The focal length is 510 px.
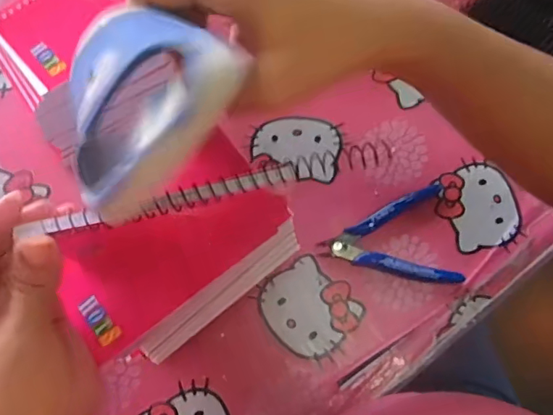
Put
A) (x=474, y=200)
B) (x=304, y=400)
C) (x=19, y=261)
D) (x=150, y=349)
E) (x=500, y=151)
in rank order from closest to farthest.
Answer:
(x=19, y=261)
(x=500, y=151)
(x=150, y=349)
(x=304, y=400)
(x=474, y=200)

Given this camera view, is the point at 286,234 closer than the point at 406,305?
Yes

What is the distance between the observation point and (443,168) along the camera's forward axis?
18.48 inches

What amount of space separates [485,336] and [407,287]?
185 mm

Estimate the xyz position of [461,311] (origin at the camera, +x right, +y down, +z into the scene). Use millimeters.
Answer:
(157, 88, 428)

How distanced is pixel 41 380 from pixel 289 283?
0.235 metres

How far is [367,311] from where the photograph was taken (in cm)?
42.8

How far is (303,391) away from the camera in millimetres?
410

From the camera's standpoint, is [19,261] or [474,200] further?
[474,200]

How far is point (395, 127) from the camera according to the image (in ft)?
1.582

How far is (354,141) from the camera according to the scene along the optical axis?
0.479 meters

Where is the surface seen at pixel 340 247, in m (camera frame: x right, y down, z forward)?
(0.056, 0.035, 0.446)

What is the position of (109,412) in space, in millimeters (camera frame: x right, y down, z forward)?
(-131, 161, 408)

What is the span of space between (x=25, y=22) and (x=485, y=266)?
1.365 feet

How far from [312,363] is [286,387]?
0.091ft

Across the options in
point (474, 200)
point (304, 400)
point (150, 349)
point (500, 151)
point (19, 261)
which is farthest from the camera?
point (474, 200)

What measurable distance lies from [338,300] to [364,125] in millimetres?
167

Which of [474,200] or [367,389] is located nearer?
[367,389]

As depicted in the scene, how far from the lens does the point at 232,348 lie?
1.386 feet

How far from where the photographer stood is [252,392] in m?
0.411

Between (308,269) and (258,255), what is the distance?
0.286 ft

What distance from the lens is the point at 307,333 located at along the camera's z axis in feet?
1.397

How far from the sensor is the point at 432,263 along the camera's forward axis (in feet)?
1.455
